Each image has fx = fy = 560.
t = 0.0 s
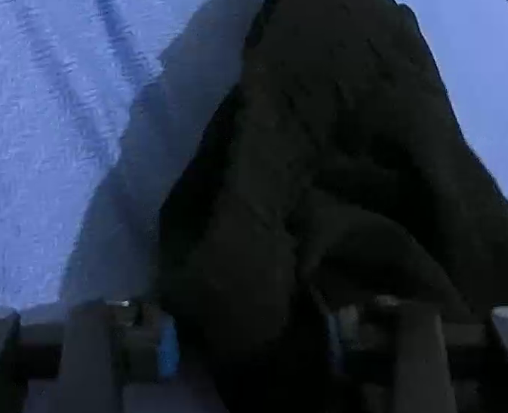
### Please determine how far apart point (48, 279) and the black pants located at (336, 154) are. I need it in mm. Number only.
93

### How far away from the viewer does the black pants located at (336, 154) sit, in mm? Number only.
172

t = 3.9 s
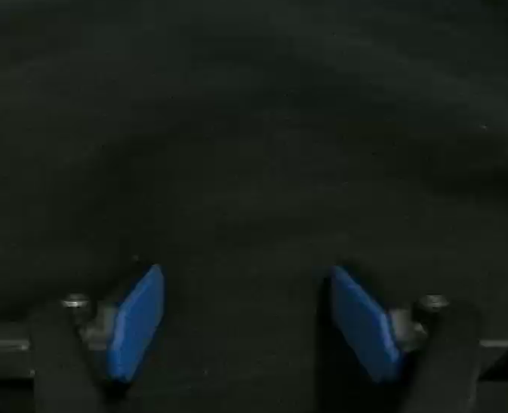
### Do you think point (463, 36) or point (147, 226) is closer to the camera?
point (147, 226)

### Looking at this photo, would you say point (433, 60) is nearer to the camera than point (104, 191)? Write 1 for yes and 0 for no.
0

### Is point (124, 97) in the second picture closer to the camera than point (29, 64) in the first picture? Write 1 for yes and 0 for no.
0

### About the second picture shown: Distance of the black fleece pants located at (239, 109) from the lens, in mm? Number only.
173

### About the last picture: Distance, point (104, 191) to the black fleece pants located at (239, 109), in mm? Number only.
49

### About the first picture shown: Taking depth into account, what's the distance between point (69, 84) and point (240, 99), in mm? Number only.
50

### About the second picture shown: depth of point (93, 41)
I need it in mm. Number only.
177

